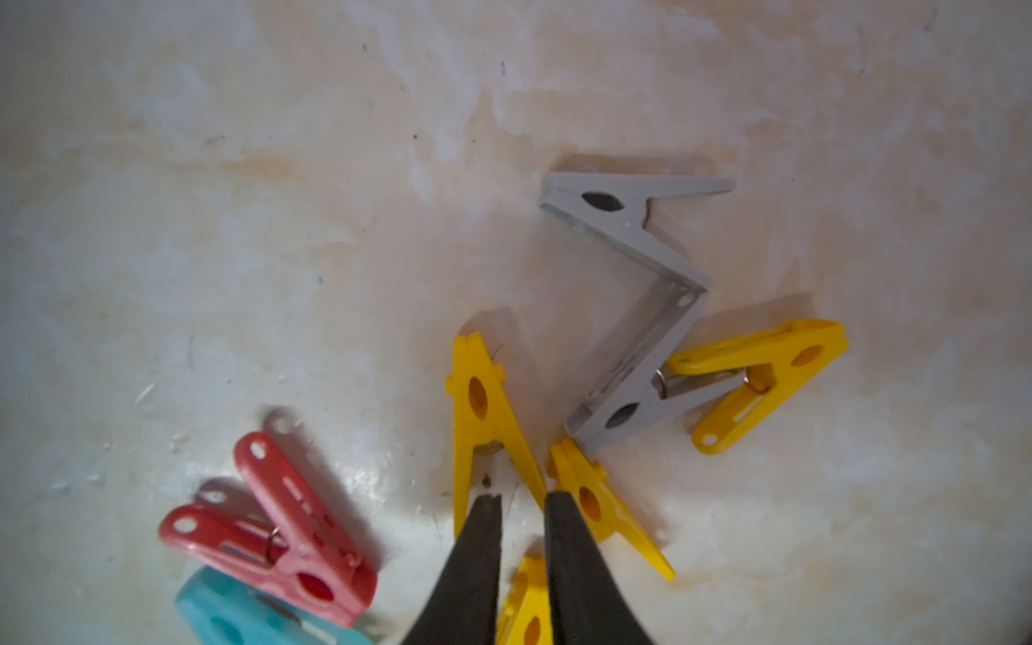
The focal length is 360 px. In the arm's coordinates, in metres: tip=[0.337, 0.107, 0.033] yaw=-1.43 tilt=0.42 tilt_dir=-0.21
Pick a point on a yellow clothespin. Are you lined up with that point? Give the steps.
Yellow clothespin: pixel (525, 597)
Where the gripper would land: (525, 497)
Offset right in the image ≈ 0.000 m
Offset up in the image ≈ -0.028 m
Image right, in the arm's axes = (cos(yaw), sin(yaw)) = (cos(-1.43), sin(-1.43)) = (0.140, -0.990)
Image up, in the arm's axes = (-sin(yaw), cos(yaw)) = (0.990, 0.140)
Move = offset right × image right + offset up × image up = 0.000 × (0.140, -0.990) + (-0.028) × (0.990, 0.140) = (-0.028, -0.004) m
Goal = tip + move = (0.337, 0.107) + (-0.028, -0.004) = (0.309, 0.103) m
Distance to move = √((-0.028)² + (-0.004)²) = 0.028 m
Lined up (within 0.02 m)? 0.028 ≥ 0.02, so no
